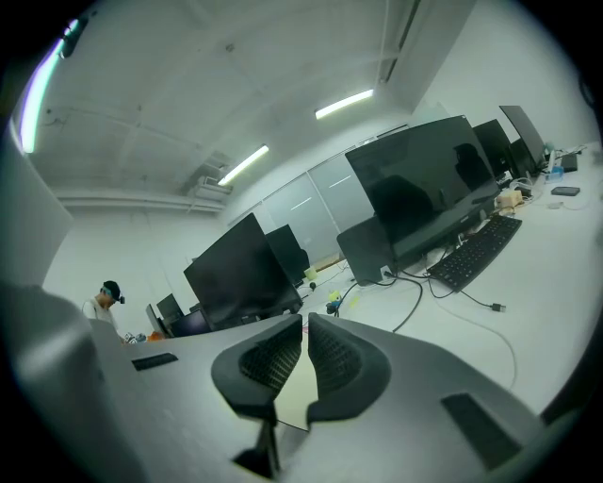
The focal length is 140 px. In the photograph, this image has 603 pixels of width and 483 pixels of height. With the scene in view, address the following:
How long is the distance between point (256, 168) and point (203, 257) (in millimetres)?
3344

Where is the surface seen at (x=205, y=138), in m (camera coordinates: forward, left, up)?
(2.095, 1.893, 2.037)

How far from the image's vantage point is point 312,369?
0.29 m

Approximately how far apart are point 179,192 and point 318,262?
3.81 meters

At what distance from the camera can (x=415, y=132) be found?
1.119 ft

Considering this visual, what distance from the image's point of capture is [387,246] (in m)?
0.52

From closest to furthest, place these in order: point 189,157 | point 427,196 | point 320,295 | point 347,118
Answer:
point 427,196 < point 320,295 < point 189,157 < point 347,118

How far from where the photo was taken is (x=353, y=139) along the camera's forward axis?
274.4 centimetres

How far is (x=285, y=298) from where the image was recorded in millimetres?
520

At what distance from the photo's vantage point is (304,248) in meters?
3.24

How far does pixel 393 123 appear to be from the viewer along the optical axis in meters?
2.48

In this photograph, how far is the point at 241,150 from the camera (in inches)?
114.73

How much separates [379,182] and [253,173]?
3608 mm

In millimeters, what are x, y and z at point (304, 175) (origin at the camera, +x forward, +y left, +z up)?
(3064, -30, 1519)

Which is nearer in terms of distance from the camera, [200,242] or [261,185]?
[200,242]

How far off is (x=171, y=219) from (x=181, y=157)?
1306mm

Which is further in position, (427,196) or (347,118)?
(347,118)

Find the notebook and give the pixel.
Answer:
(301, 387)
